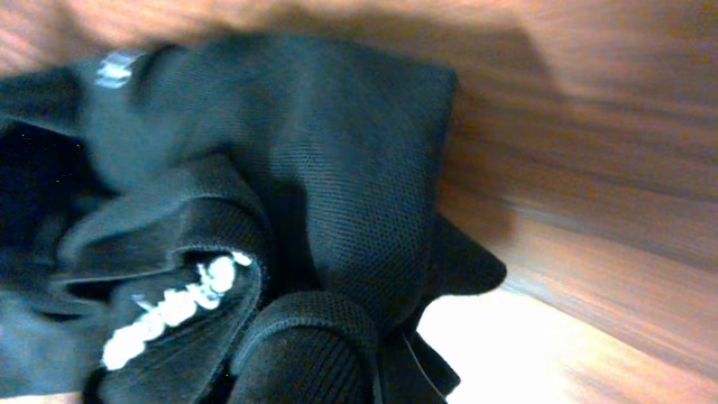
Input: The surface at (548, 159) is how far from the camera? No need to be exact. Tell me briefly.
Output: It's roughly 11 cm from the lens.
Input: The surface at (536, 37) is how far from the camera? No need to be exact. Tell me briefly.
Output: It's roughly 11 cm from the lens.
Input: The surface at (543, 323) is how far from the camera? No need to be exact. Tell me briefly.
Output: It's roughly 12 cm from the lens.
Input: The surface at (627, 310) is how far from the camera? No need to be exact. Tell me briefly.
Output: It's roughly 11 cm from the lens.
